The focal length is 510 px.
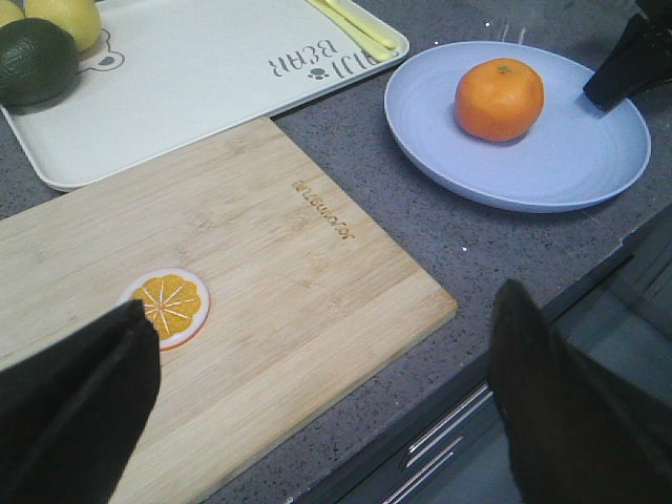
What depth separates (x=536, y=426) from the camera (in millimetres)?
88

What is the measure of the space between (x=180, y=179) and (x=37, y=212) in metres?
0.100

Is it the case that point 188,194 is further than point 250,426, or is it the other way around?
point 188,194

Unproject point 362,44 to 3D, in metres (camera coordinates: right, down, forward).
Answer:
(0.028, -0.196, 0.549)

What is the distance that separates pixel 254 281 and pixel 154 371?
0.239 m

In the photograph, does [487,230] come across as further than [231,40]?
No

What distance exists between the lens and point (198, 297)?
12.87 inches

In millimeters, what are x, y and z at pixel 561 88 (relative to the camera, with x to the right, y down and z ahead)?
(219, -137, 507)

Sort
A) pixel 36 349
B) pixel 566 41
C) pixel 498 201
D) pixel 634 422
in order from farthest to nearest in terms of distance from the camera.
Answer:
1. pixel 566 41
2. pixel 498 201
3. pixel 36 349
4. pixel 634 422

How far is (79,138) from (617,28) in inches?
23.48

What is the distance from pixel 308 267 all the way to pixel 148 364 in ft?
0.828

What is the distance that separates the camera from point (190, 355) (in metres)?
0.305

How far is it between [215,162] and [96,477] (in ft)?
1.140

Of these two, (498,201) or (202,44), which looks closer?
(498,201)

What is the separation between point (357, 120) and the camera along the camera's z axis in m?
0.482

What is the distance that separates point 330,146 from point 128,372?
38.0 cm

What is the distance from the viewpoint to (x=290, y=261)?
35.2cm

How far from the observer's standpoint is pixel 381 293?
13.36 inches

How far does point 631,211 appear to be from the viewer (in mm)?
421

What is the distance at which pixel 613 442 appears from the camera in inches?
2.74

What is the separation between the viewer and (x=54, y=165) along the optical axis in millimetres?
419

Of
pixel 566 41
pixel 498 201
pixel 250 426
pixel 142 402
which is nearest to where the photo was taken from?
pixel 142 402

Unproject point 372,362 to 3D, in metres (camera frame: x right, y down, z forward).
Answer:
(0.021, 0.080, 0.309)
